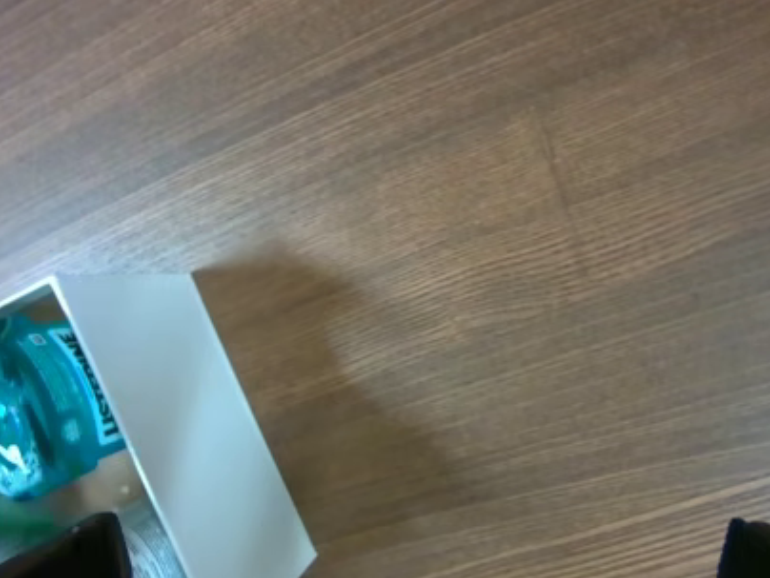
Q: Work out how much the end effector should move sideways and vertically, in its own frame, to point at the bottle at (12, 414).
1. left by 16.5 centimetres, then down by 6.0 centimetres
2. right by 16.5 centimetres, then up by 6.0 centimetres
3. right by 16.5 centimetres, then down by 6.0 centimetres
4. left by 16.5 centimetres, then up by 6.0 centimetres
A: 1
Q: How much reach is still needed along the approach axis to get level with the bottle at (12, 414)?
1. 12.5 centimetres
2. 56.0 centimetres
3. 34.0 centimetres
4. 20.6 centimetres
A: 1
